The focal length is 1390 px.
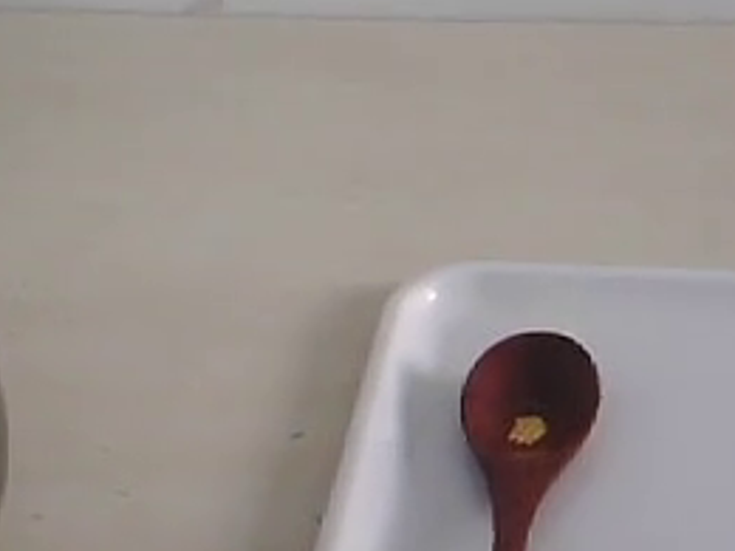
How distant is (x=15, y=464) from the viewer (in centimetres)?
42.4

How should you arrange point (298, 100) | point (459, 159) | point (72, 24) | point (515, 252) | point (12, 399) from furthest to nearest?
point (72, 24), point (298, 100), point (459, 159), point (515, 252), point (12, 399)

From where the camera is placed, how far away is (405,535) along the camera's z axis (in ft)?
1.261

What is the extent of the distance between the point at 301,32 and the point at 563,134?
0.166 m

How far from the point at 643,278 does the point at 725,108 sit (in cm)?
15.2

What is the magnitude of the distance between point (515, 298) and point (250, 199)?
0.129 m

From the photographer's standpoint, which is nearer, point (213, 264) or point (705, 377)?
point (705, 377)

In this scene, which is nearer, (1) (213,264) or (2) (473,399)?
(2) (473,399)

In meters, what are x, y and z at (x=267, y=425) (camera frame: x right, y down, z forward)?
(-0.031, 0.046, 0.431)

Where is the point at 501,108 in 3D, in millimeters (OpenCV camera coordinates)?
(58, -72, 601)

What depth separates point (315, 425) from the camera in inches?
16.91

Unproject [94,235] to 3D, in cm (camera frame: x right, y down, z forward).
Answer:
(-10.2, -1.5, 53.3)

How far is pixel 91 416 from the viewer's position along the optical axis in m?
0.441

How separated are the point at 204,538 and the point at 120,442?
5.4 cm

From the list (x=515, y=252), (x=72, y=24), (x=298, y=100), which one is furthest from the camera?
(x=72, y=24)

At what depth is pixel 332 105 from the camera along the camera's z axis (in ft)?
2.017

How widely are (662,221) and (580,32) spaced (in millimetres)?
178

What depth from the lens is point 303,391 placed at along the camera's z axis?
0.445 m

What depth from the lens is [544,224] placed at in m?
0.519

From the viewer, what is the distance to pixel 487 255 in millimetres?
503

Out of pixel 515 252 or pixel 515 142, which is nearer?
pixel 515 252

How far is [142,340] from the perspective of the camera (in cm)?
47.5

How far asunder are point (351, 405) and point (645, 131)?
210 mm
